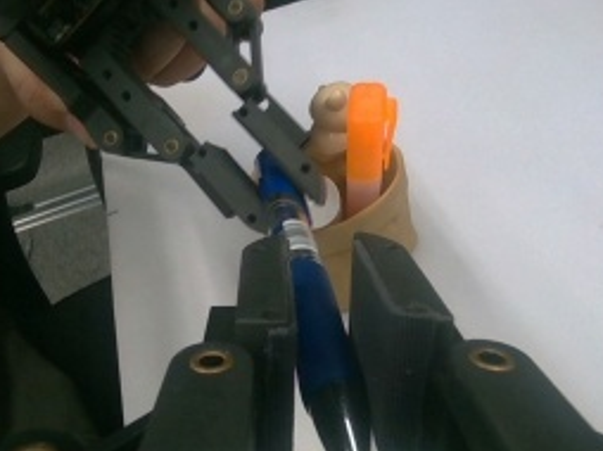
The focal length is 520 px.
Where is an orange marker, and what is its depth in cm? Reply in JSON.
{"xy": [371, 148], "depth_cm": 21.3}
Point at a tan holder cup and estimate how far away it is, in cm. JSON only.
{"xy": [378, 214], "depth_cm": 23.8}
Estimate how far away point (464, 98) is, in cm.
38.0
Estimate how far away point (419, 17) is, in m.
0.454
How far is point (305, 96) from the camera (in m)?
0.414
